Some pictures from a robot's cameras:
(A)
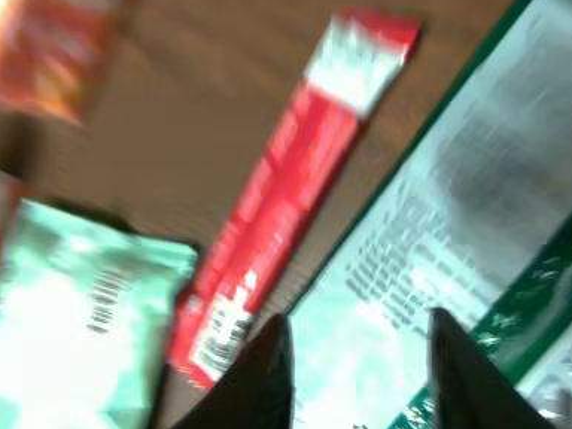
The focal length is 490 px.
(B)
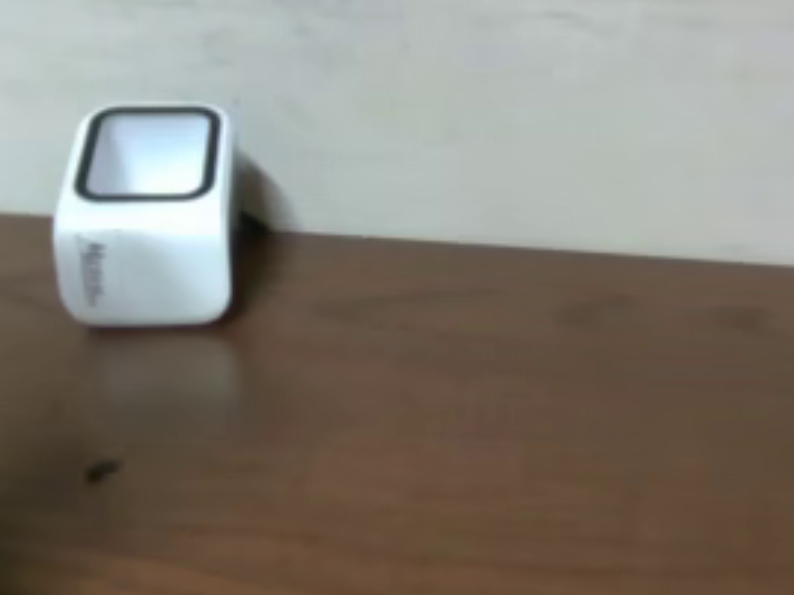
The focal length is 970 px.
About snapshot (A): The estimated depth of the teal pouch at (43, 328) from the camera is nineteen centimetres.
